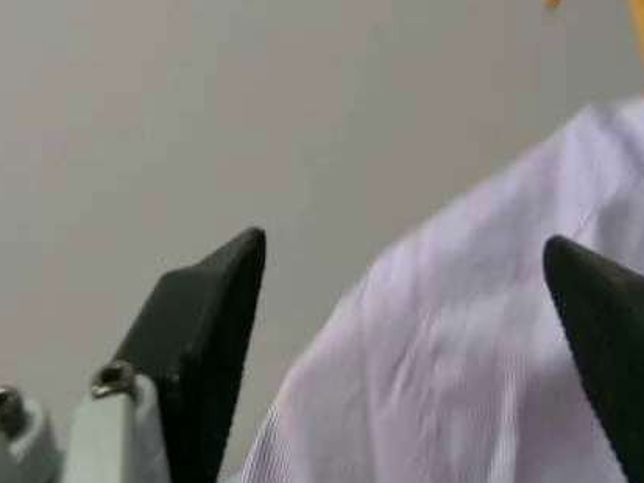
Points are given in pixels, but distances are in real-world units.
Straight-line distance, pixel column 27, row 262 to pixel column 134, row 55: 243 mm.
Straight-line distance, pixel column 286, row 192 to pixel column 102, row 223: 237 mm.
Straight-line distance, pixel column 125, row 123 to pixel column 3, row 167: 146 mm.
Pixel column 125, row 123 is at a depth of 664 mm.
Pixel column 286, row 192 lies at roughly 698 mm from the camera.
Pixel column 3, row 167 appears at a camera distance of 646 mm.
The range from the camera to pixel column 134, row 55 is 652 mm.
